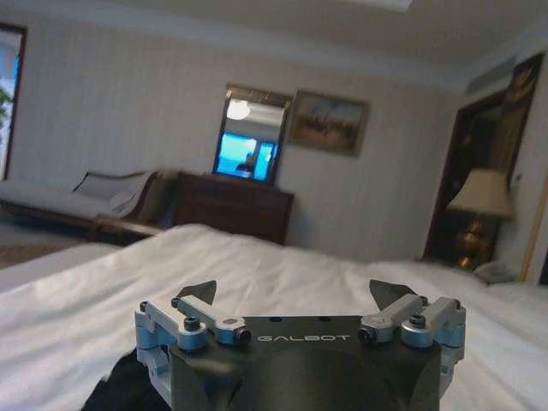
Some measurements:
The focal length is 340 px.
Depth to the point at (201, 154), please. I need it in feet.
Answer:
about 12.2 feet
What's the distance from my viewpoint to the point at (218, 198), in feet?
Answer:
about 10.7 feet
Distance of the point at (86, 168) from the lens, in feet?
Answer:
about 12.3 feet
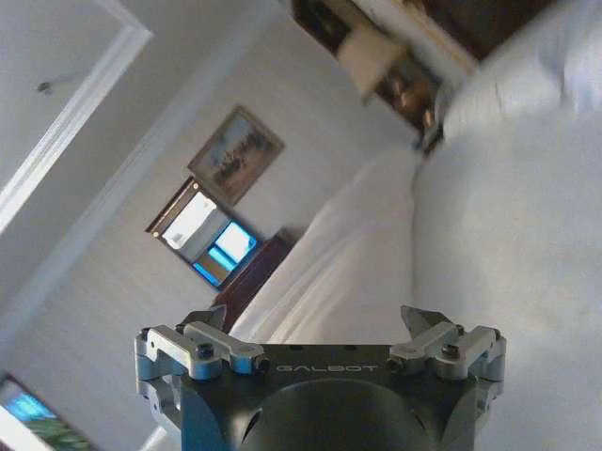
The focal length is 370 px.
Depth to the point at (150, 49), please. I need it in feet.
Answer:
about 8.9 feet
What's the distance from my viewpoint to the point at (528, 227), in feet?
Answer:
about 1.9 feet
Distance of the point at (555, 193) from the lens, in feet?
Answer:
about 1.9 feet
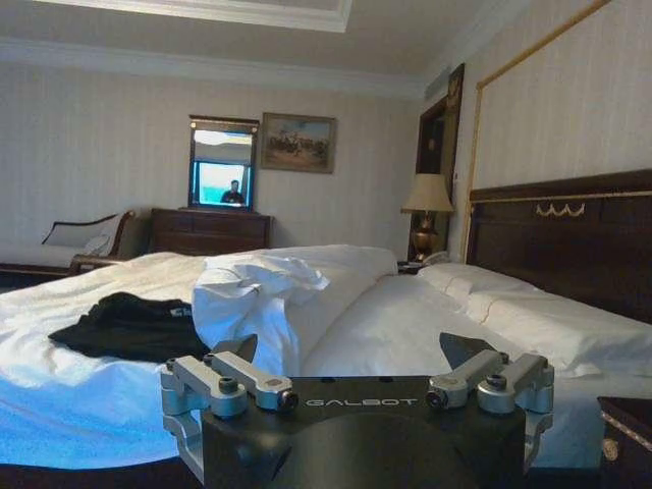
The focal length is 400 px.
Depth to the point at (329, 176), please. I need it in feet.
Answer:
about 14.5 feet
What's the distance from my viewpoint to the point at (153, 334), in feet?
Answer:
about 3.4 feet
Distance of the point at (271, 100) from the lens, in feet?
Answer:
about 14.1 feet
